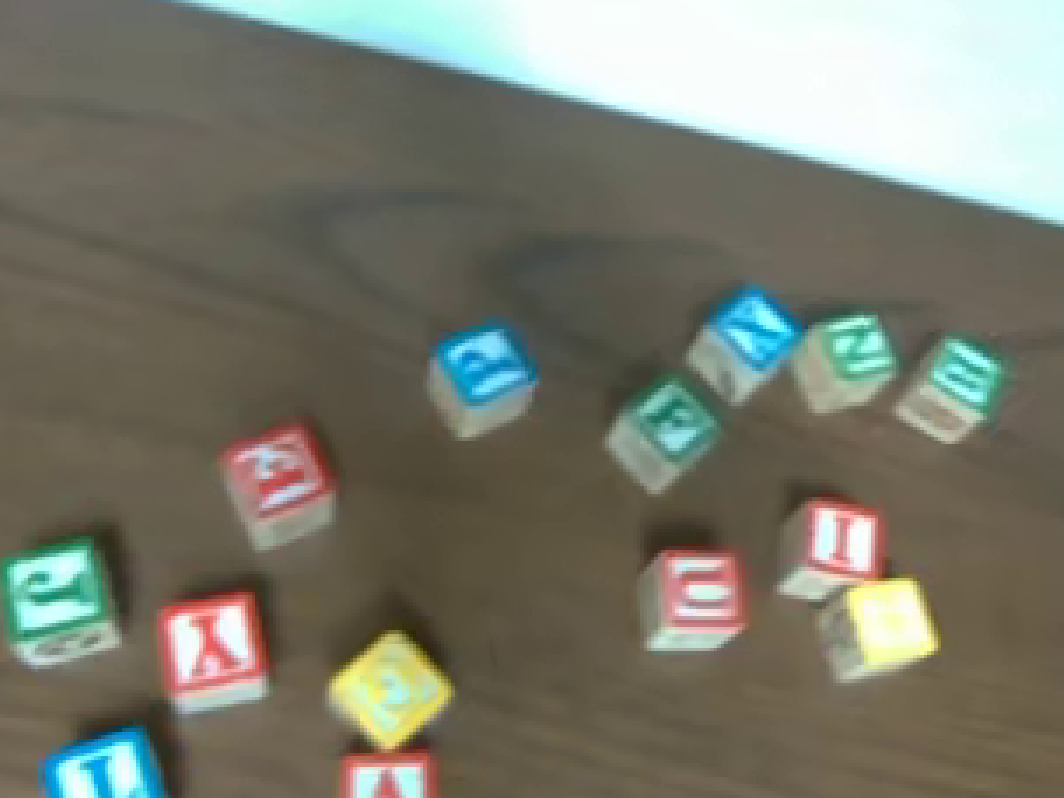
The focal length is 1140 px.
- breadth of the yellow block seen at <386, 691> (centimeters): 3.1
